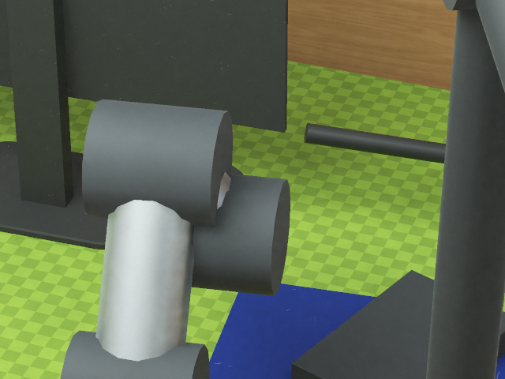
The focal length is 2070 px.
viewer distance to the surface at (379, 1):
2.56m
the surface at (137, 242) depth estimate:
1.77m
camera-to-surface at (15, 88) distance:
2.29m
